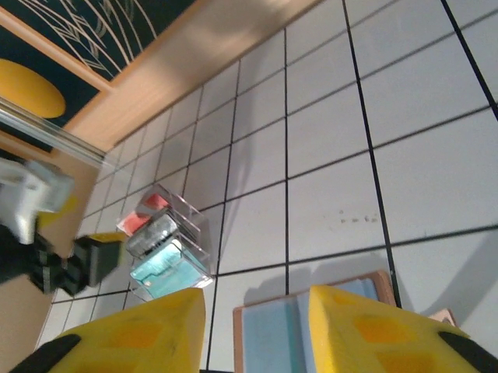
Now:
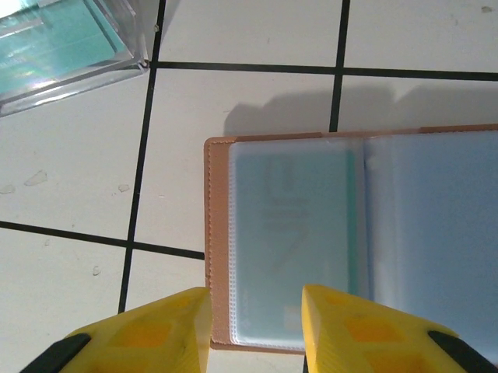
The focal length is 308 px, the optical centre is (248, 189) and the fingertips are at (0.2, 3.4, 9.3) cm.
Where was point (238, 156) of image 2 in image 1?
[244, 315]
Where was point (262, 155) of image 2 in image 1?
[254, 313]
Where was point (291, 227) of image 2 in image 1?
[267, 350]
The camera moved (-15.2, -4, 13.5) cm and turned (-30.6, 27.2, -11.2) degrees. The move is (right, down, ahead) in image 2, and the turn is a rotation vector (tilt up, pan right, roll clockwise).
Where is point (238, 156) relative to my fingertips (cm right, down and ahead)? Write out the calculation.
In image 1: (244, 315)
Lens distortion: small
With the camera's turn undone = (244, 315) rotated by (30.6, -27.2, 11.2) degrees = (77, 128)
Shift in x = 77 - 238 = -161 px
Pixels from centre = 77 - 248 = -171 px
Depth = (focal length * move right - pixels from centre * move ahead) / shift = (308 * (-15.2) - (-171) * 13.5) / (-161) = (-4681.6 - (-2308.5)) / (-161) = -2373.1 / (-161) = 14.7 cm
Right of the camera = (x - centre x) * depth / focal length = (238 - 248) * 14.7 / 308 = -0.5 cm
Down from the camera = (y - centre y) * depth / focal length = (156 - 189) * 14.7 / 308 = -1.6 cm
From the fingertips = (right, down, depth) - fingertips = (-0.5, -1.6, 14.7) - (0.2, 3.4, 9.3) = (-0.7, -5.0, 5.4) cm
Between the fingers? no
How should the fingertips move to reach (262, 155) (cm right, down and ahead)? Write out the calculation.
In image 1: (254, 313)
Lens distortion: small
With the camera's turn undone = (254, 313) rotated by (30.6, -27.2, 11.2) degrees = (89, 127)
Shift in x = 89 - 262 = -173 px
Pixels from centre = 89 - 248 = -159 px
Depth = (focal length * move right - pixels from centre * move ahead) / shift = (308 * (-15.2) - (-159) * 13.5) / (-173) = (-4681.6 - (-2146.5)) / (-173) = -2535.1 / (-173) = 14.7 cm
Right of the camera = (x - centre x) * depth / focal length = (262 - 248) * 14.7 / 308 = 0.7 cm
Down from the camera = (y - centre y) * depth / focal length = (155 - 189) * 14.7 / 308 = -1.6 cm
From the fingertips = (right, down, depth) - fingertips = (0.7, -1.6, 14.7) - (0.2, 3.4, 9.3) = (0.5, -5.0, 5.4) cm
Between the fingers? no
